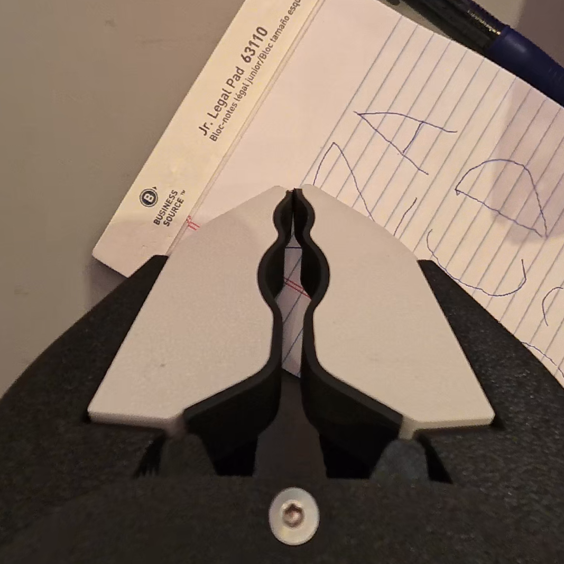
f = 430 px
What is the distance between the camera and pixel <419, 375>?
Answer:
7.3 cm.
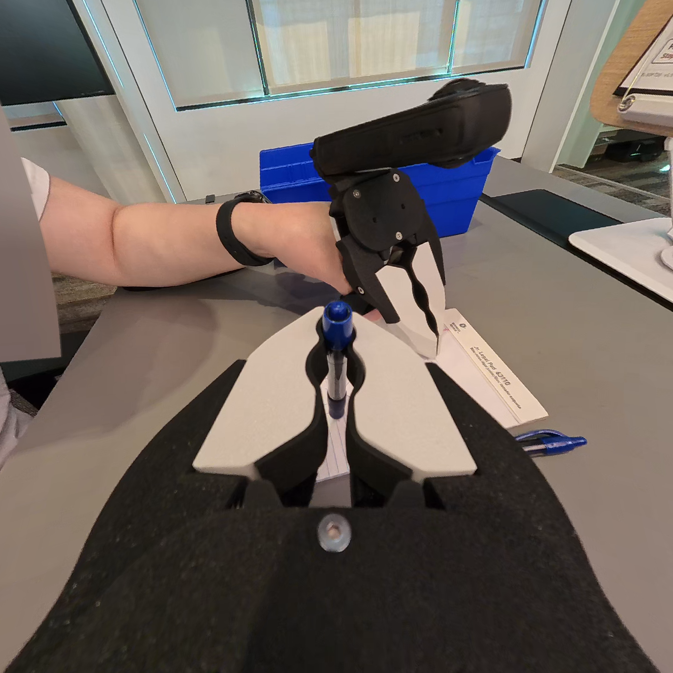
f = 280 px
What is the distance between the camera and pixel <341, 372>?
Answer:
12.4 cm.
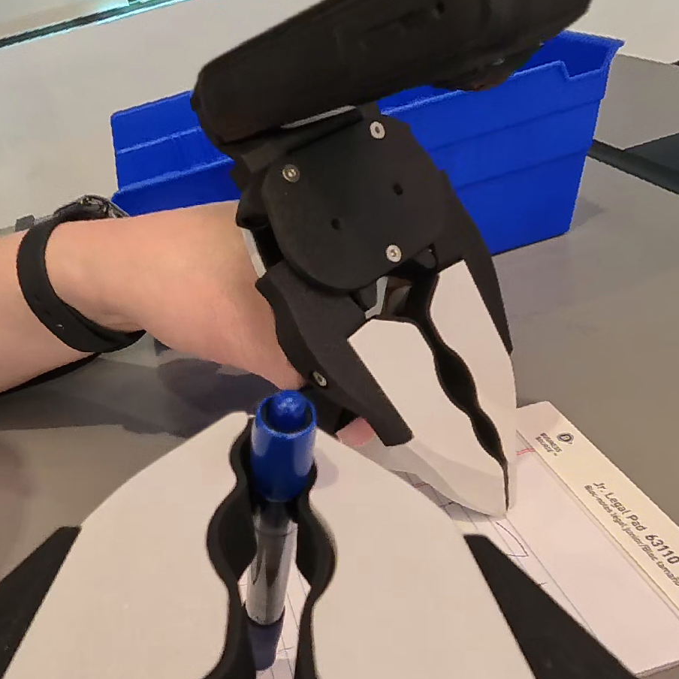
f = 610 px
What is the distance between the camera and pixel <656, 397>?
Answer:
28.6 cm.
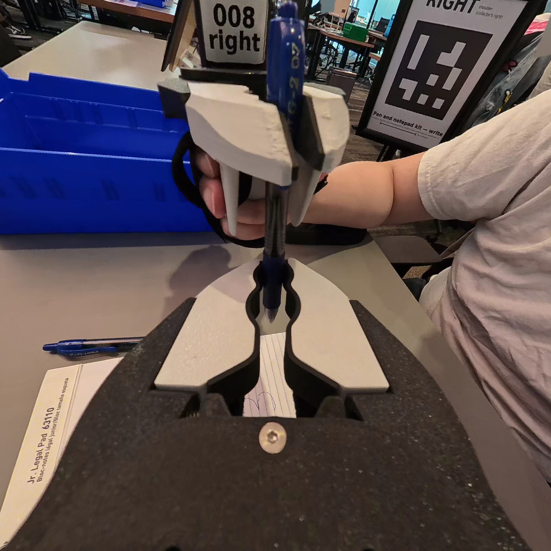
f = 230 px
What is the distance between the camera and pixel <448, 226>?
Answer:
189.5 cm.
